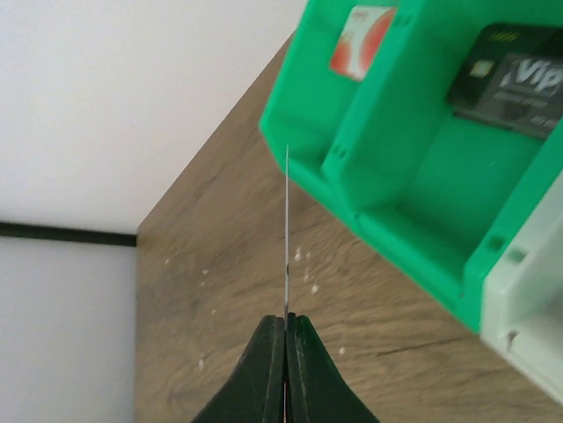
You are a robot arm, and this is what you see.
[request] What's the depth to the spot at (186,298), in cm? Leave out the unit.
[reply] 60.4
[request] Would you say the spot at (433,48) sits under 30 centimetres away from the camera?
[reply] yep
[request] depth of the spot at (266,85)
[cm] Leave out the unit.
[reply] 48.8
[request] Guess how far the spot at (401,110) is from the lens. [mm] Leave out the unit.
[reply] 235
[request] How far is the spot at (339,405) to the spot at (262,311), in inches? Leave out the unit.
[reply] 14.9
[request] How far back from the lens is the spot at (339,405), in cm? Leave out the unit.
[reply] 5.3
